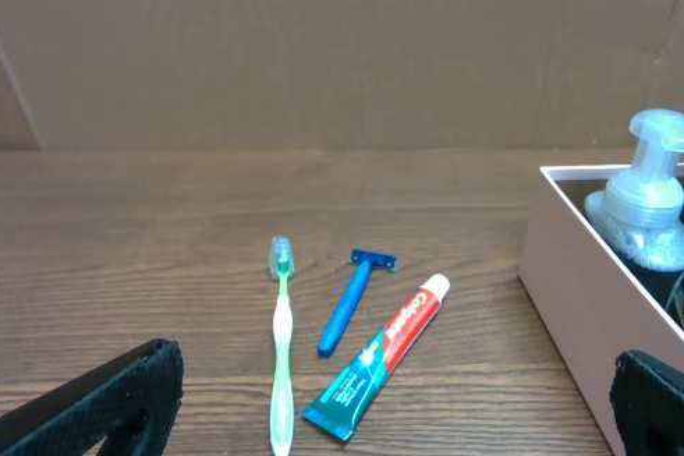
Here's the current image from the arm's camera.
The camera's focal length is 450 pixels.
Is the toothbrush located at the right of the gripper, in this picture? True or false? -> False
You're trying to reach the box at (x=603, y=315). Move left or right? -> Right
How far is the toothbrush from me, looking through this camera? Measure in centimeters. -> ~37.9 cm
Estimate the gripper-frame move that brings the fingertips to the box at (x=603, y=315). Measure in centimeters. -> Right by 12.1 cm, down by 9.8 cm, forward by 13.5 cm
